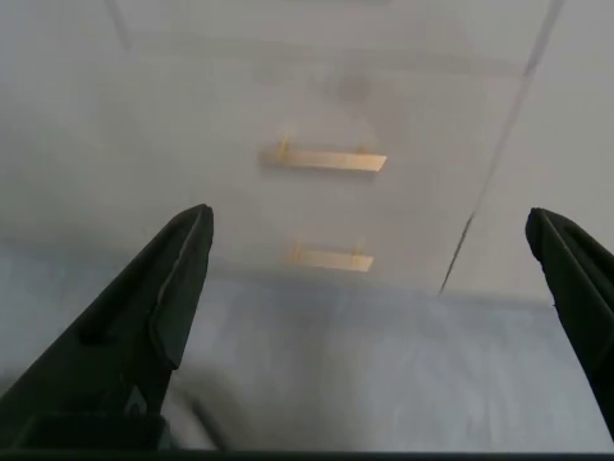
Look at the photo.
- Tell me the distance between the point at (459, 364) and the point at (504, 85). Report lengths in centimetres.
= 49.3
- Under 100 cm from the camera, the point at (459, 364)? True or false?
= True.
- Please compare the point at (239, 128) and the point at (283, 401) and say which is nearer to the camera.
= point at (239, 128)
